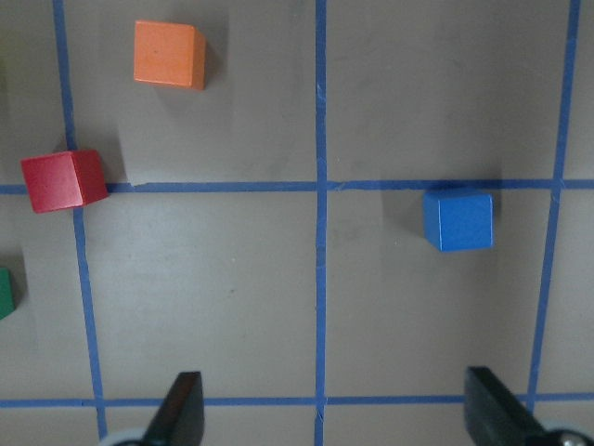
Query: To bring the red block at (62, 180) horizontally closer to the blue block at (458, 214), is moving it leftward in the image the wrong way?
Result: yes
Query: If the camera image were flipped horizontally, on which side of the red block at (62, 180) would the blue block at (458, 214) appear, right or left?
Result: left
